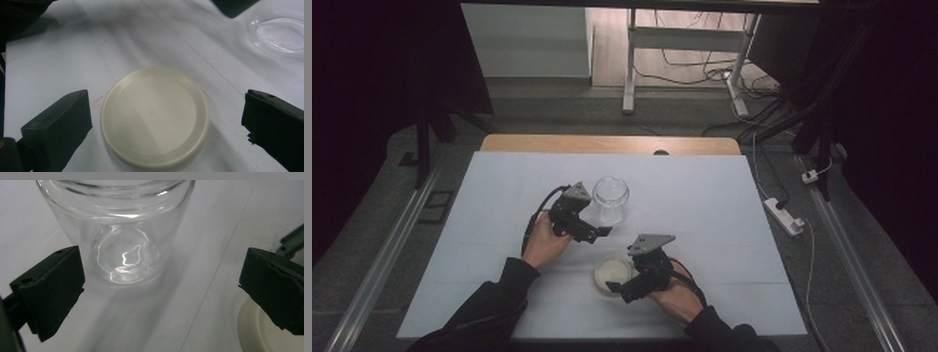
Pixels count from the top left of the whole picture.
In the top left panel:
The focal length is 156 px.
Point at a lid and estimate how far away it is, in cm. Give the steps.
Location: (154, 116)
Opposite edges: (100, 118), (208, 118)
Apparent size = 208 - 100 = 108 px
True size ≈ 7.8 cm
Depth = focal length × true size / apparent size = 156 × 7.8 / 108 = 11.3 cm
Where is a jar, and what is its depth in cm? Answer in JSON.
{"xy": [277, 33], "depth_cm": 17.2}
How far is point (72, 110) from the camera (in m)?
0.070
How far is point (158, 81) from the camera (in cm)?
12.9
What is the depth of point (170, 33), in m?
0.189
